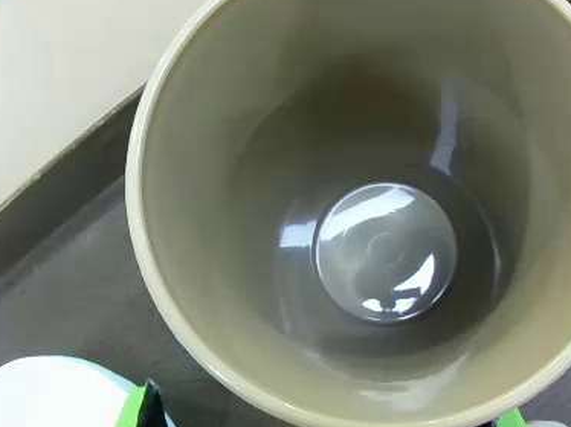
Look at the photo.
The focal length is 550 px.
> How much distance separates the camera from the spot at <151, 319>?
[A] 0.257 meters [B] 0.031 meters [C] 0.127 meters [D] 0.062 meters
[A] 0.257 meters
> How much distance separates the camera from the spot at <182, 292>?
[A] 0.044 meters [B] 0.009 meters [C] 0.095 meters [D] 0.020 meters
[C] 0.095 meters
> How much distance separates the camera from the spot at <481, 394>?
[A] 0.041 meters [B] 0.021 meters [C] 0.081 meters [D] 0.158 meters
[C] 0.081 meters
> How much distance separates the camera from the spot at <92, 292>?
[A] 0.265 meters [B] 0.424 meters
[A] 0.265 meters
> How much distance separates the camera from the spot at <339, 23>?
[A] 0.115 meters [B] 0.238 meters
[A] 0.115 meters
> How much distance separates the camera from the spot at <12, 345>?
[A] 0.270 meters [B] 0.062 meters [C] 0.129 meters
[A] 0.270 meters
